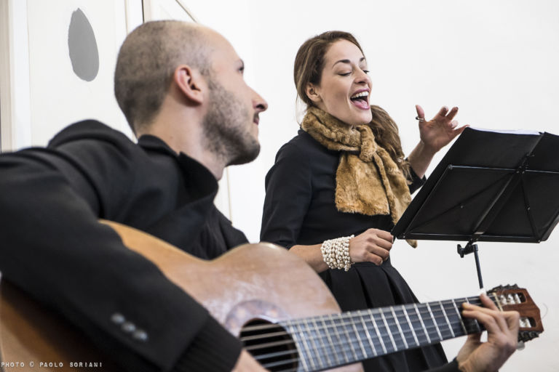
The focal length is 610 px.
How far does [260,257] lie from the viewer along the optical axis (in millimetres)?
980

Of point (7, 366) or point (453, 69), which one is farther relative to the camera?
point (453, 69)

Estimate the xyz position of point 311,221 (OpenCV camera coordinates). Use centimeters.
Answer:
(10, 11, 187)

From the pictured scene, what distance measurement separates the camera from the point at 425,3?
390 centimetres

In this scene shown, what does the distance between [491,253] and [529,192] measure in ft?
5.97

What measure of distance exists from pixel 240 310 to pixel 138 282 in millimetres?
200

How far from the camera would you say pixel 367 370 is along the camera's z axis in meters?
1.57

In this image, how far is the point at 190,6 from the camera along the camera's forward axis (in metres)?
3.44

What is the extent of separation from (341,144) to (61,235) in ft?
4.44

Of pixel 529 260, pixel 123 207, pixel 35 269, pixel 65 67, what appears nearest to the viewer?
pixel 35 269

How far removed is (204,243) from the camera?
1.14 meters

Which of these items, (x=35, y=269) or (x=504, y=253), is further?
(x=504, y=253)

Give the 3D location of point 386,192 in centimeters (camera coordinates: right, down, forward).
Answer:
(34, 2, 194)

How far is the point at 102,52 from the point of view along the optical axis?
2201mm

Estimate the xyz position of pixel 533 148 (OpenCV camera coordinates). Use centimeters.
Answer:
(72, -11, 172)

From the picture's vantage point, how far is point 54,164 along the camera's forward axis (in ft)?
2.66

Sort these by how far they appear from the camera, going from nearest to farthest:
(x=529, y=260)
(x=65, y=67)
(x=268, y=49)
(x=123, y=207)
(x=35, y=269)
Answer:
(x=35, y=269) → (x=123, y=207) → (x=65, y=67) → (x=529, y=260) → (x=268, y=49)

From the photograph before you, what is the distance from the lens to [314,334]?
948 mm

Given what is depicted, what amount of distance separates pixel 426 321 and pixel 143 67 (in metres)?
0.76

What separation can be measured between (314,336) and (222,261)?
19 centimetres

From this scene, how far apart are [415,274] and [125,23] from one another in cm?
218

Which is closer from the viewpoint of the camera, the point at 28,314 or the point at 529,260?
the point at 28,314

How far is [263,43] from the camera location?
13.6ft
